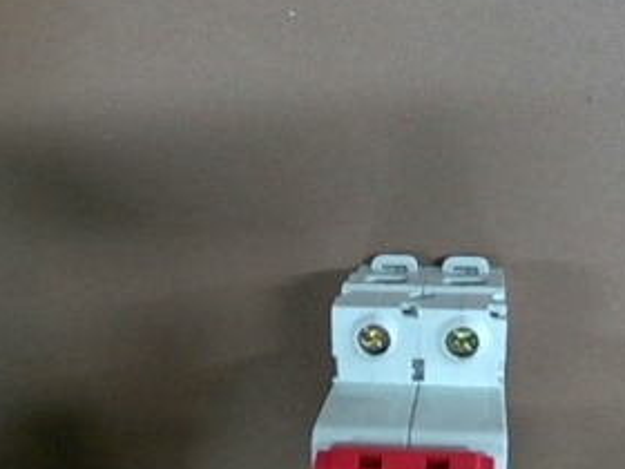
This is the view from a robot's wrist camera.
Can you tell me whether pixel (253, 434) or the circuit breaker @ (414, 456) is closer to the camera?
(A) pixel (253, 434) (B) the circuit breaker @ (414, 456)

B

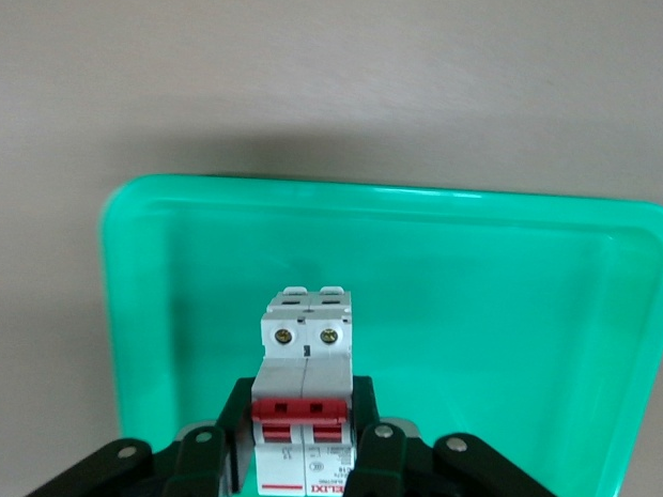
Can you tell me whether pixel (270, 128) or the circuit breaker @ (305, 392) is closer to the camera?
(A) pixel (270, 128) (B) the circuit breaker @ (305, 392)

B

